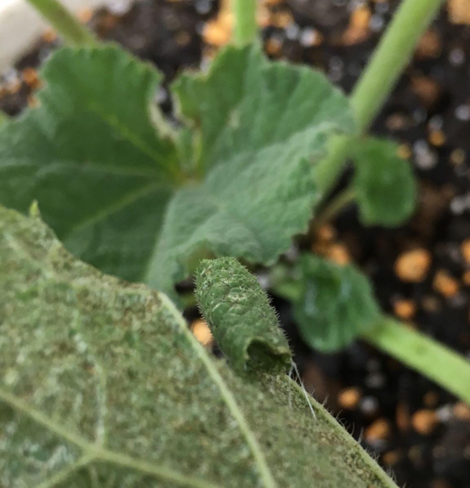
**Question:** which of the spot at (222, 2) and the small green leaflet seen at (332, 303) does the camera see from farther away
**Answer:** That would be the spot at (222, 2).

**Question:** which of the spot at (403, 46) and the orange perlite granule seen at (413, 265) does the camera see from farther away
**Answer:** That would be the orange perlite granule seen at (413, 265).

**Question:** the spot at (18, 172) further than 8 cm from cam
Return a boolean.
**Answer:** true

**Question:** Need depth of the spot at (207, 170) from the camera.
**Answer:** Approximately 0.160 m.

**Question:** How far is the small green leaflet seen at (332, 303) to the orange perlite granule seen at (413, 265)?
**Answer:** Approximately 0.028 m.

